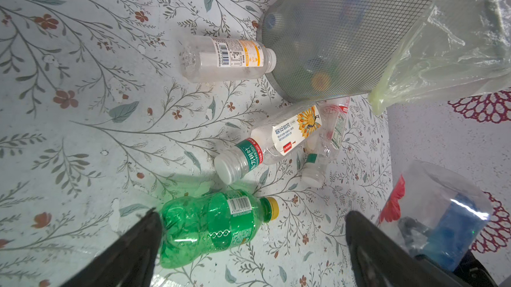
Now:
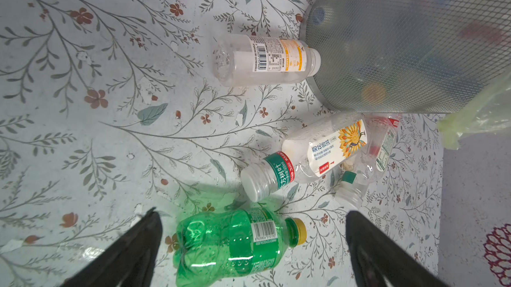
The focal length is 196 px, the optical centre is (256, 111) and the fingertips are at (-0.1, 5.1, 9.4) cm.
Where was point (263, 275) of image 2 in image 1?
[243, 257]
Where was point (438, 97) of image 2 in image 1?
[366, 77]
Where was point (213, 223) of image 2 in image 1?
[191, 205]
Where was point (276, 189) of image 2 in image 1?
[247, 170]
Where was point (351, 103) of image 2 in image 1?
[305, 93]
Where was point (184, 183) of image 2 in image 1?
[160, 175]
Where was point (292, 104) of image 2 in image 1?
[256, 98]
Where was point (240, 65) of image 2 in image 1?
[205, 62]
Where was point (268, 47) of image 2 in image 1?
[229, 46]
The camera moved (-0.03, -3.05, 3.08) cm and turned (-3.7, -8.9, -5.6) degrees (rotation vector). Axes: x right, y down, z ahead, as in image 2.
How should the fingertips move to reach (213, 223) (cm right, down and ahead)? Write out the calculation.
Match in image 1: (191, 205)
Lens distortion: small
Corrected for the turn = (191, 205) rotated by (3.7, 8.9, 5.6) degrees = (217, 182)
Parallax in y = 182 − 223 = -41 px
Pixels from centre = 182 − 111 = 71 px
Depth = (focal length × move down − pixels from centre × move ahead) / parallax = (196 × (-3.05) − 71 × 3.08) / (-41) = (-597.8 − 218.68) / (-41) = -816.48 / (-41) = 19.9 cm
Right of the camera ≈ -4.4 cm
Down from the camera ≈ 10.7 cm
Offset = (right, down, depth) − fingertips = (-4.4, 10.7, 19.9) − (-0.1, 5.1, 9.4) = (-4.3, 5.6, 10.5) cm
Between the fingers? no
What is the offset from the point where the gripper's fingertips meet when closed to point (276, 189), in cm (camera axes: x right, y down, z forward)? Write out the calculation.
Match in image 1: (247, 170)
Lens distortion: small
Corrected for the turn = (247, 170) rotated by (3.7, 8.9, 5.6) degrees = (272, 157)
Parallax in y = 157 − 189 = -32 px
Pixels from centre = 157 − 111 = 46 px
Depth = (focal length × move down − pixels from centre × move ahead) / parallax = (196 × (-3.05) − 46 × 3.08) / (-32) = (-597.8 − 141.68) / (-32) = -739.48 / (-32) = 23.1 cm
Right of the camera ≈ 2.3 cm
Down from the camera ≈ 8.7 cm
Offset = (right, down, depth) − fingertips = (2.3, 8.7, 23.1) − (-0.1, 5.1, 9.4) = (2.4, 3.6, 13.7) cm
Between the fingers? no
